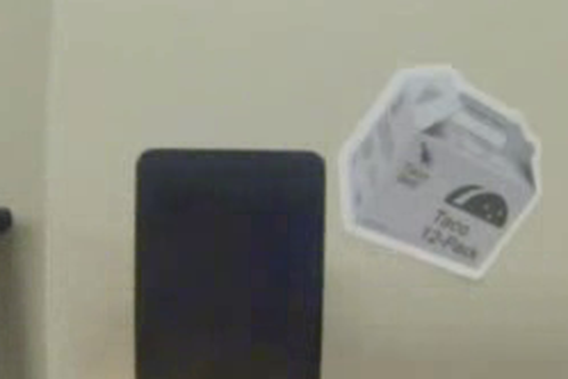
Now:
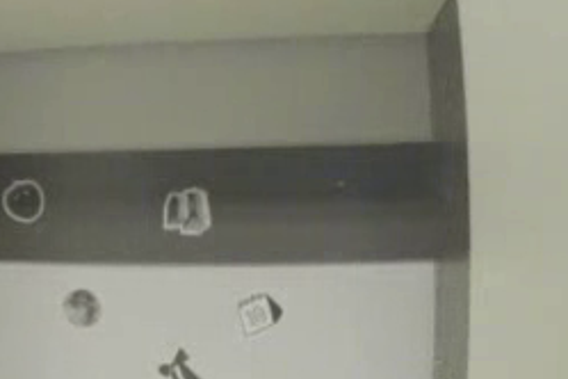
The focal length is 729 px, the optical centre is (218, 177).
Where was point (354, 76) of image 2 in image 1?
out of view
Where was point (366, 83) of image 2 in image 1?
hidden
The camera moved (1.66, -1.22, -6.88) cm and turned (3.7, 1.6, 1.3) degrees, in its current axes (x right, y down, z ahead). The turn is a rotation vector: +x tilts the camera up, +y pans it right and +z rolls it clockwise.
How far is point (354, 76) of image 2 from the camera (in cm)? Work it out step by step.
Match in image 1: out of view, so can't triangulate
Depth ≈ 30.6 cm
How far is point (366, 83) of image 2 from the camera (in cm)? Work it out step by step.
Match in image 1: hidden, so can't triangulate
Depth ≈ 30.5 cm
